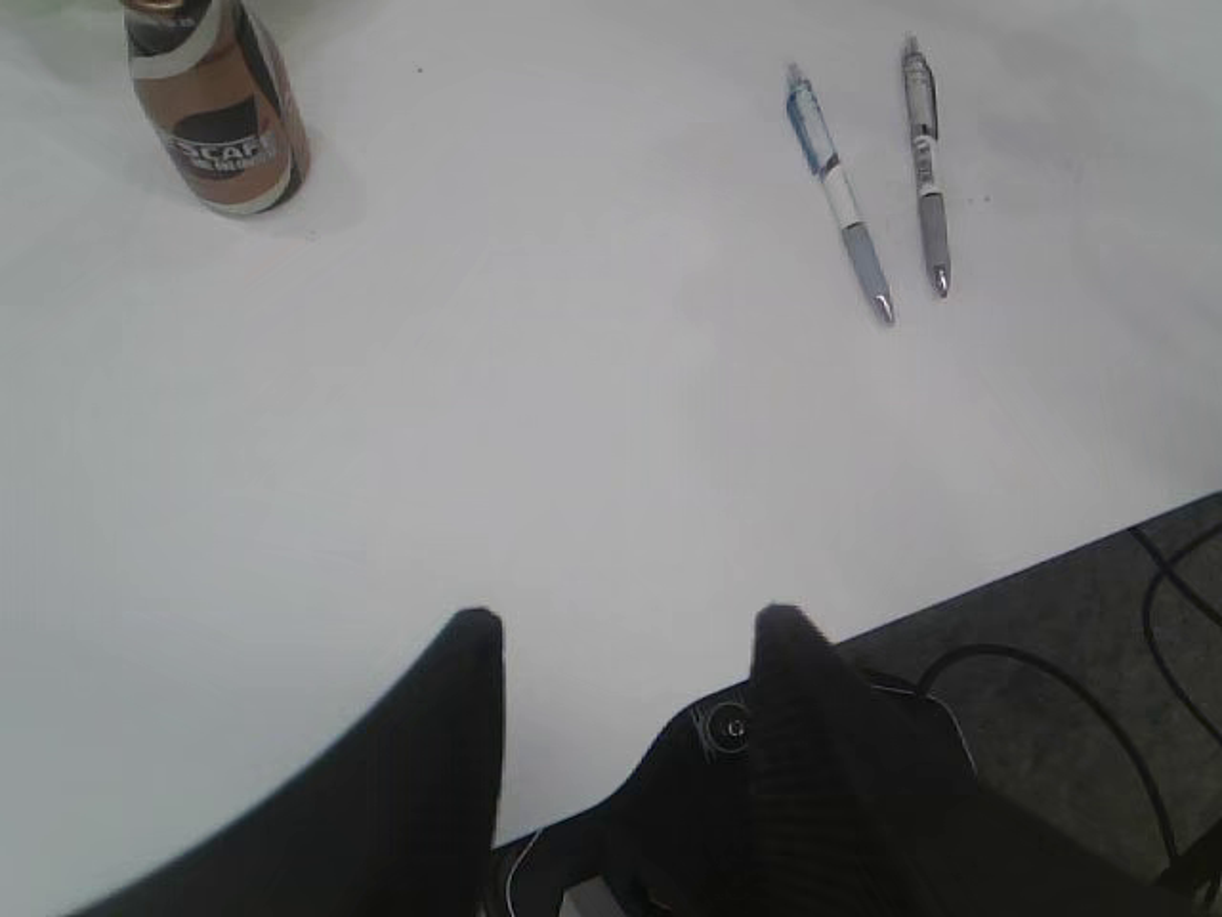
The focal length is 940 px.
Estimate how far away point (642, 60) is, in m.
0.485
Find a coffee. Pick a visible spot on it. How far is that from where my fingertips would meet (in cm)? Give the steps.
Where the fingertips would meet: pixel (629, 675), depth ≈ 12.0 cm
Coffee: pixel (216, 113), depth ≈ 35.6 cm
Forward = object depth - fingertip depth = 35.6 - 12.0 = 23.6 cm
Right of the fingertips ≈ -15.1 cm
Down from the fingertips ≈ -15.0 cm
Total distance = sqrt(forward^2 + right^2 + down^2) = sqrt(23.6^2 + (-15.1)^2 + (-15.0)^2) = 31.8 cm
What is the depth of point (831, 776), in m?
0.084
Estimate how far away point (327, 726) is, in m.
0.387
